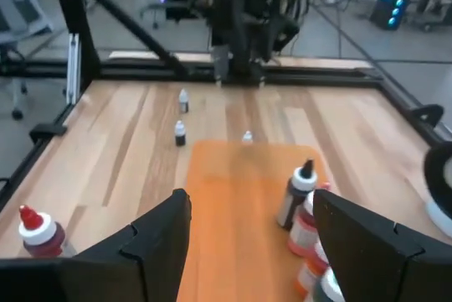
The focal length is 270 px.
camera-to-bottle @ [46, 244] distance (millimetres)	256
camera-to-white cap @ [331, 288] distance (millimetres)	228
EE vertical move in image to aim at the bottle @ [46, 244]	down
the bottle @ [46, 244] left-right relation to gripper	left
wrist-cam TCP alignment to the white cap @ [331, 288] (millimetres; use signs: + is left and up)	(-77, -131)
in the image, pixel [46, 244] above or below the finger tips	below
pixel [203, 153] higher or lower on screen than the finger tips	higher
